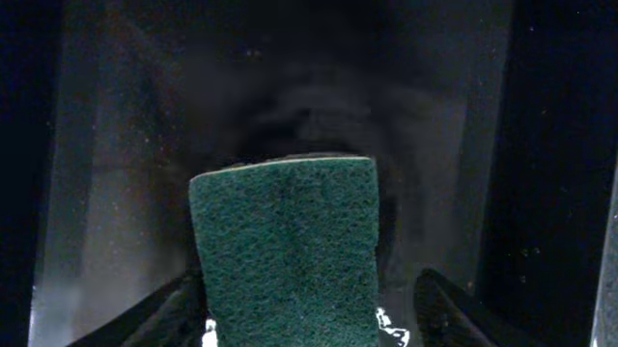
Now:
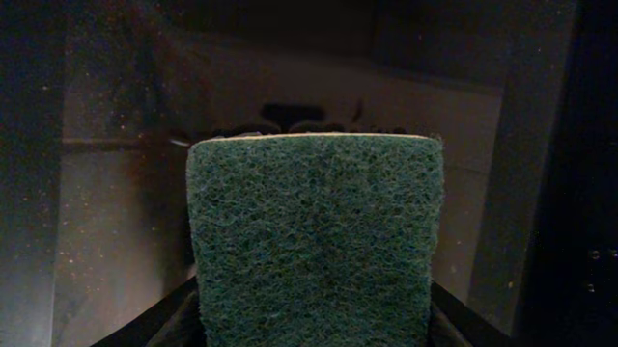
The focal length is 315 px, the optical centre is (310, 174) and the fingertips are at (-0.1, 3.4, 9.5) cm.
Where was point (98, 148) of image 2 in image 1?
[121, 168]
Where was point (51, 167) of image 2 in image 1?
[85, 184]
